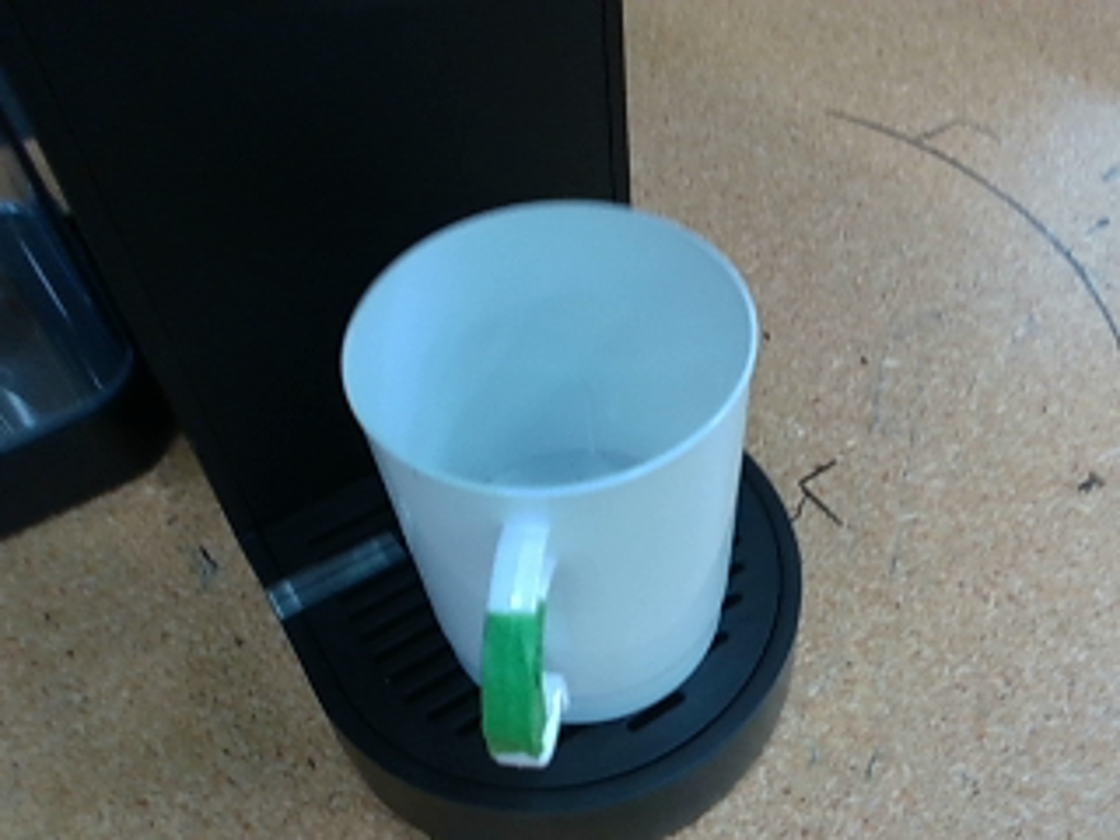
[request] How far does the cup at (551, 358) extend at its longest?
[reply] 0.104 metres, roughly.
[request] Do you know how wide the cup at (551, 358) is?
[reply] 0.068 metres
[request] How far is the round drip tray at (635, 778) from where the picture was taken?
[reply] Around 0.217 metres.
